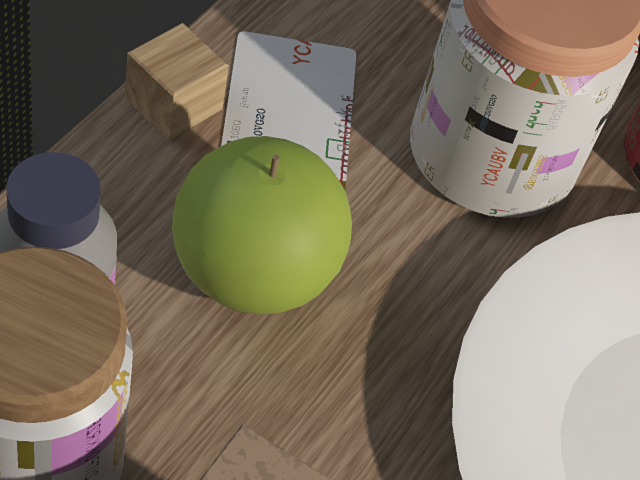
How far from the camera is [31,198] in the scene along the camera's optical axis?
44.7 centimetres

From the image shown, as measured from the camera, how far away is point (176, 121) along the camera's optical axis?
578 mm

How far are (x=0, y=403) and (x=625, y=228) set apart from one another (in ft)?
0.915

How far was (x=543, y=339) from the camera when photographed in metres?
0.543

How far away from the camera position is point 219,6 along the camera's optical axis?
636mm

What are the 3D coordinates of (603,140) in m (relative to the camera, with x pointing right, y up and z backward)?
(0.127, 0.045, -0.624)

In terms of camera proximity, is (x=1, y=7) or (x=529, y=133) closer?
(x=529, y=133)

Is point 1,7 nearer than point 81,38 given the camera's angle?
Yes

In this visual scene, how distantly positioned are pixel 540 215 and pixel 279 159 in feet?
0.455

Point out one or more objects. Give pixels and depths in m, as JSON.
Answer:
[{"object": "cube", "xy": [175, 81], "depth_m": 0.567}]

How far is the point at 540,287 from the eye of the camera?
0.550 m

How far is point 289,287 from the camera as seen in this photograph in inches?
19.94

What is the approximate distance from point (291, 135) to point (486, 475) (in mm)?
178

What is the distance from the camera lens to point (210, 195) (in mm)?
503

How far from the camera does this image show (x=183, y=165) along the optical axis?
22.83 inches

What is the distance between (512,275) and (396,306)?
4.8cm

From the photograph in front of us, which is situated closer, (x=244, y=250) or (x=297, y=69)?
(x=244, y=250)

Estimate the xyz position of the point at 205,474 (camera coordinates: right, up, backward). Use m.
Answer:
(-0.034, -0.070, -0.417)
